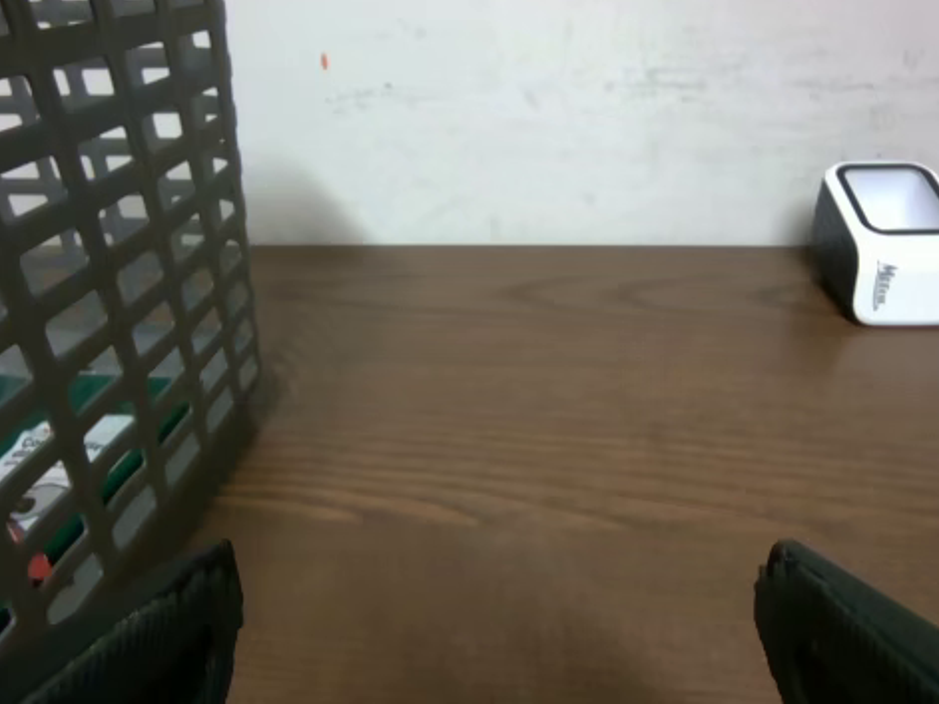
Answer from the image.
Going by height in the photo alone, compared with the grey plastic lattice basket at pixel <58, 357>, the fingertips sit lower.
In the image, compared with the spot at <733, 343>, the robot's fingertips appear lower.
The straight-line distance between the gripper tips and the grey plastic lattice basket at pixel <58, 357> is 7.1 in.
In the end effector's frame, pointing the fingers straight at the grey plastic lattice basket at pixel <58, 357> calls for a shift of 5.5 in to the left and 0.9 in down.
